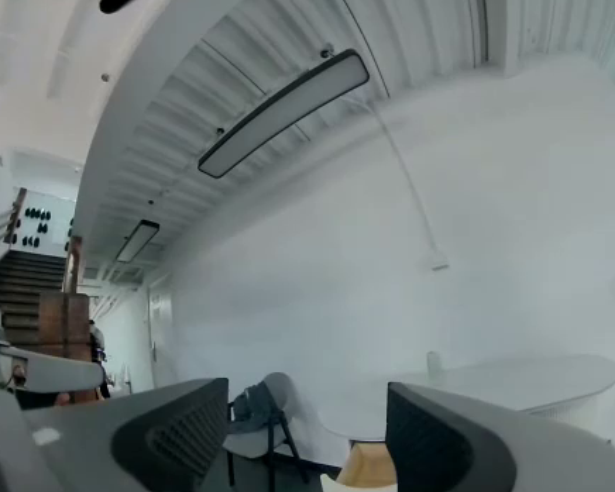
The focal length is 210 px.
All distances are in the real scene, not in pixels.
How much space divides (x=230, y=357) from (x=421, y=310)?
61.69 inches

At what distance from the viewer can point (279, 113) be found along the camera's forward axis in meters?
1.050

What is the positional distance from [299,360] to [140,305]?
11.311ft

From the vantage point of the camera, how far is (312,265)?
1.395 meters

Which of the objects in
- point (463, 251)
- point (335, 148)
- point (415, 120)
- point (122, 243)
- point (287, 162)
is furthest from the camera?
point (122, 243)

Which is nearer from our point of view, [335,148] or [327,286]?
[327,286]

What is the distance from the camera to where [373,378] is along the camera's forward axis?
1014 millimetres

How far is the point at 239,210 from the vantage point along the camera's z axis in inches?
76.74

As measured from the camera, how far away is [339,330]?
119.2cm

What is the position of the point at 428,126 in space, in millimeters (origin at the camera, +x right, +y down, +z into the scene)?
(749, -778, 1179)

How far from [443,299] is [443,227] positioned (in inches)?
14.90

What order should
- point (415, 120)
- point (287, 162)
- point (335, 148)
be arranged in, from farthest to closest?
1. point (287, 162)
2. point (335, 148)
3. point (415, 120)

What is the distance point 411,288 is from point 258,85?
4.927 feet

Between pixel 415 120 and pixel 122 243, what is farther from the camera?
pixel 122 243

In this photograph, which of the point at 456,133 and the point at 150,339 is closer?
the point at 456,133

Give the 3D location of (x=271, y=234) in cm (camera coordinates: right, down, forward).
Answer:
(-28.1, -9.1, 165.1)

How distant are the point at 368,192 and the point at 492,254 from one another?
778 mm

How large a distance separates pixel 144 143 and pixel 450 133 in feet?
6.776

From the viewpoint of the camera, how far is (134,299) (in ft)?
10.785

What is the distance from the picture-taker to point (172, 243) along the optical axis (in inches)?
103.99

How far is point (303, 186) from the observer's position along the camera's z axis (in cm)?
158.7

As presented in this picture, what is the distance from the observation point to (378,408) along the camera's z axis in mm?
644

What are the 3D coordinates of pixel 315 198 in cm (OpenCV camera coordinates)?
(5.5, -34.1, 150.4)
